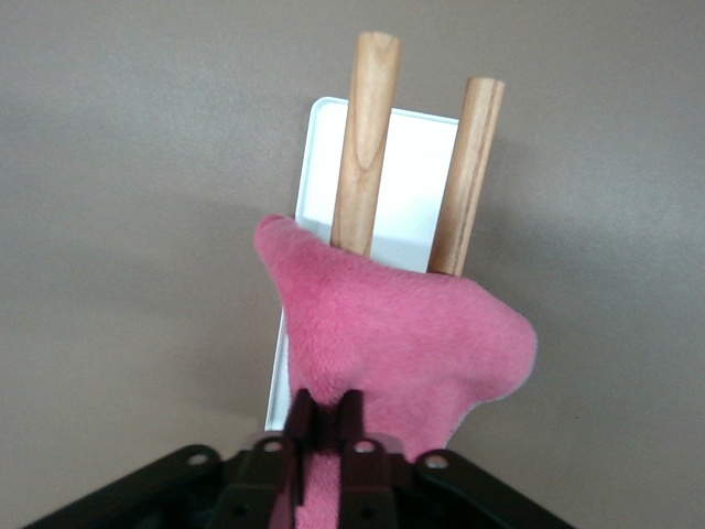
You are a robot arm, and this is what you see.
**Question:** Compute the depth difference, the spot at pixel (278, 407) minus the spot at pixel (525, 41).
A) 7.3 centimetres
B) 4.7 centimetres
**Answer:** B

**Question:** Could you figure out which of the spot at pixel (179, 459) and the spot at pixel (149, 122) is farther away?
A) the spot at pixel (149, 122)
B) the spot at pixel (179, 459)
**Answer:** A

**Question:** From where this photo was taken, how far away is the spot at pixel (43, 160)?
A) 12.6 centimetres
B) 27.5 centimetres
**Answer:** B

**Question:** The spot at pixel (69, 447) — depth?
A) 110.0 centimetres
B) 58.9 centimetres
C) 31.6 centimetres
**Answer:** C

